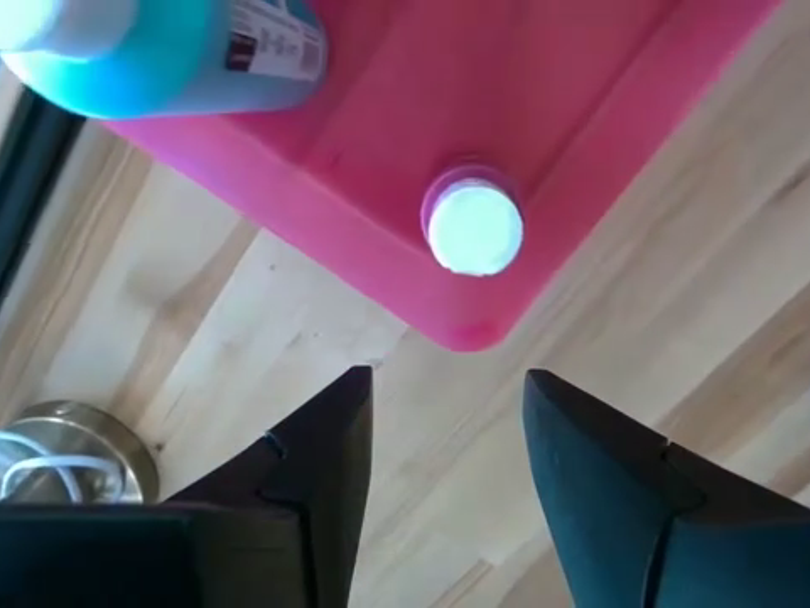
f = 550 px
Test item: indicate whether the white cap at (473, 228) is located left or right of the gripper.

Should be right.

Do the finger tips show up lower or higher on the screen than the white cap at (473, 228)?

The finger tips are lower in the photo.

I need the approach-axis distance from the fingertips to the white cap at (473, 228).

2.3 inches along the approach axis.

